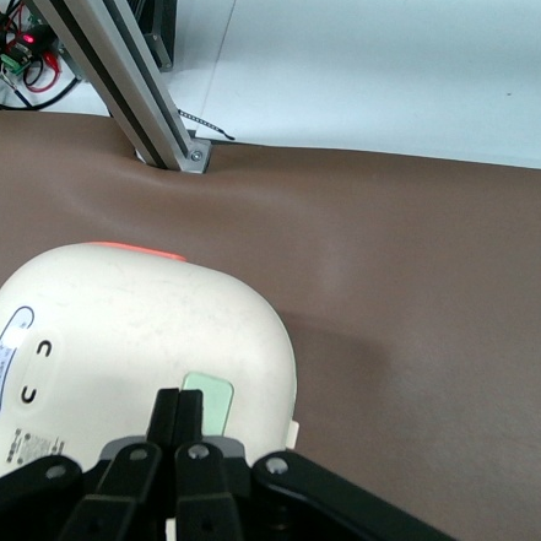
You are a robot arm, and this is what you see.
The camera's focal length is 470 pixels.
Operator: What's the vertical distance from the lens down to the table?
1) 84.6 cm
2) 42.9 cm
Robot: 2
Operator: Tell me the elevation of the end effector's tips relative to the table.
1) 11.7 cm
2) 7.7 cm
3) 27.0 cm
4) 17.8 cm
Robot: 3
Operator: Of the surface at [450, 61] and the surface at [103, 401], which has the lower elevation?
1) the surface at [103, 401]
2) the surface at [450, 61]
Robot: 2
